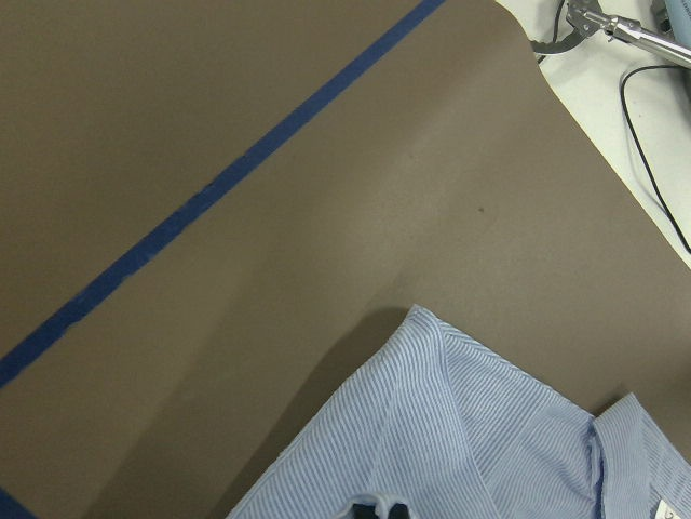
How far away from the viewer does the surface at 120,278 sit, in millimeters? 240
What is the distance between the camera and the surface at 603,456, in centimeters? 33.3
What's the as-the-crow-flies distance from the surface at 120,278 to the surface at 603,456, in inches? 12.5
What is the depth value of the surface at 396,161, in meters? 0.309
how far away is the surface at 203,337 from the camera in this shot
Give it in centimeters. 25.1
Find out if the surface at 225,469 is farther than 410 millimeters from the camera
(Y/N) N
